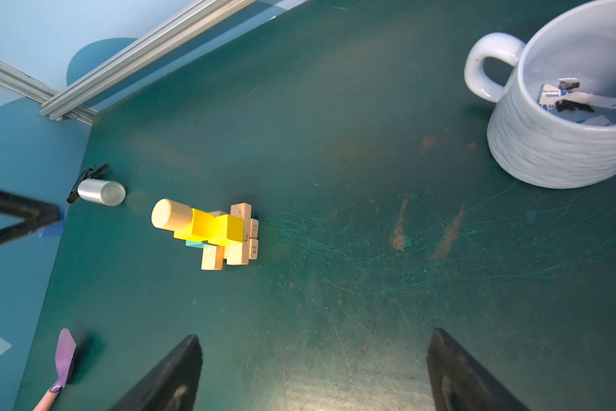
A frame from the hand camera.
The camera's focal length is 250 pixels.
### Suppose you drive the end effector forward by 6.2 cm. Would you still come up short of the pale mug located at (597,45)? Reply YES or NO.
YES

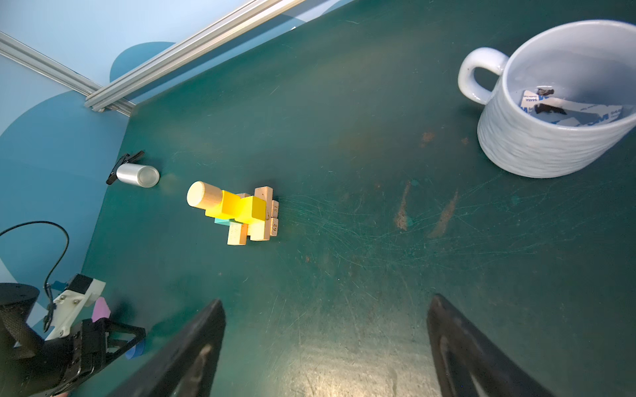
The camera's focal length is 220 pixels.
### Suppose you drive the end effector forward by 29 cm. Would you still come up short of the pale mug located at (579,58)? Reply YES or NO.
NO

